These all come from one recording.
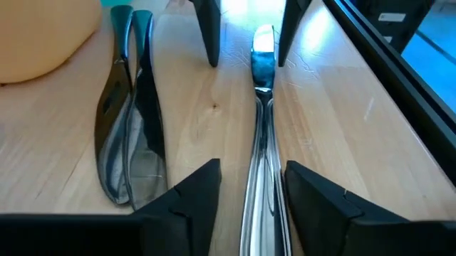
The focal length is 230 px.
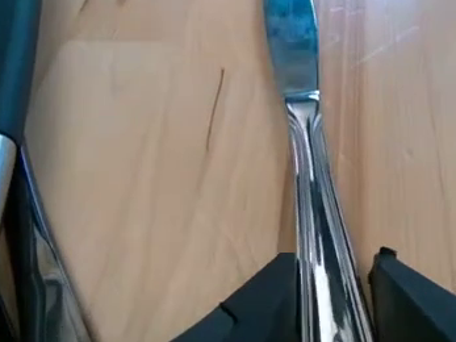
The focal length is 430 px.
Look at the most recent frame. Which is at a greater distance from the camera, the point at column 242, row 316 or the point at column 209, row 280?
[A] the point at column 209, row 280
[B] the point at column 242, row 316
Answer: [A]
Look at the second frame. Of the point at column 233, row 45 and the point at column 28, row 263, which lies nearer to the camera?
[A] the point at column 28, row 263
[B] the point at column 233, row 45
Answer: [A]
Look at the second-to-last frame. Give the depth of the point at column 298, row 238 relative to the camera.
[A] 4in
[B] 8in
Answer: [A]
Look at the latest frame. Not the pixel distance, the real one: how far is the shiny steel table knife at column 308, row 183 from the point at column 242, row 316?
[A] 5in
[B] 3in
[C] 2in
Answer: [C]
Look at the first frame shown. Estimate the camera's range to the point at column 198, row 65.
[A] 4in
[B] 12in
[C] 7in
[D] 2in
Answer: [C]
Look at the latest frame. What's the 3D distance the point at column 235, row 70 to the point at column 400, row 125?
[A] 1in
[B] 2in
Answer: [B]
